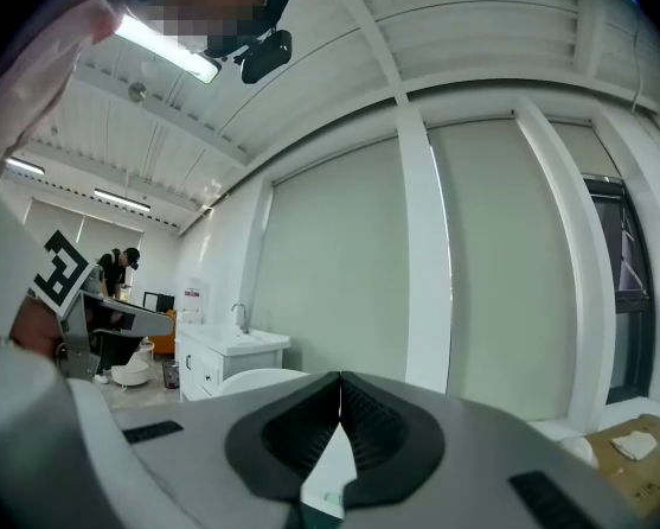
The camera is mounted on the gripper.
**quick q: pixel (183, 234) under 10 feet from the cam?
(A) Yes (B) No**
B

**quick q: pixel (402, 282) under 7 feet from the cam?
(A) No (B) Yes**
B

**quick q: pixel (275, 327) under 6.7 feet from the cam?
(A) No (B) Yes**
B

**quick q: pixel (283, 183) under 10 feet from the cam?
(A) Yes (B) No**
A

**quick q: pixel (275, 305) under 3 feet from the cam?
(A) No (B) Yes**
A

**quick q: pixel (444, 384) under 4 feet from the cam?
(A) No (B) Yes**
B

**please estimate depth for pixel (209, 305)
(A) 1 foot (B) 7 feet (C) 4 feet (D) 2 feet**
B

